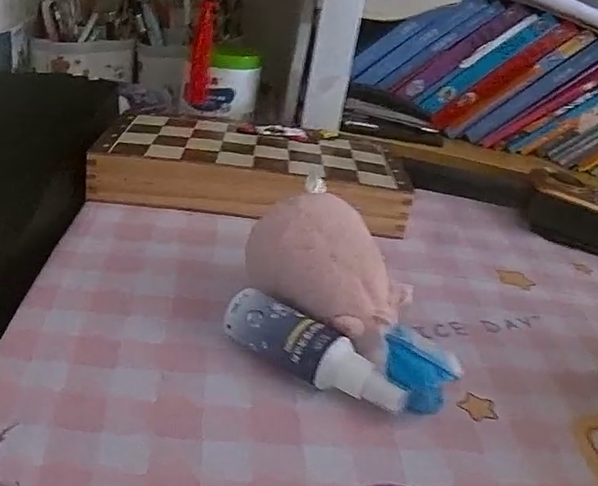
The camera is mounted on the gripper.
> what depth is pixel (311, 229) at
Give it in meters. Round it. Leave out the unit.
0.37
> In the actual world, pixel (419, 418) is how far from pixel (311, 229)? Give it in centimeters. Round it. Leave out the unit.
13
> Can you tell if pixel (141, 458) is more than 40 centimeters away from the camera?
no
